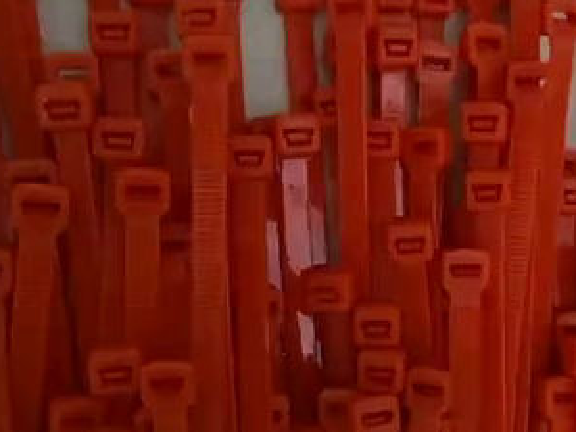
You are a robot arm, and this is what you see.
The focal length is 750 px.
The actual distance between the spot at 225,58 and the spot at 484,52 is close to 2.1 inches.
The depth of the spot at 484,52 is 6.1 inches.
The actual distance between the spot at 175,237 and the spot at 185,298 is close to 0.5 inches.
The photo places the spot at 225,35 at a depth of 5.6 inches.
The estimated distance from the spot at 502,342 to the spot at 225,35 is 3.2 inches.
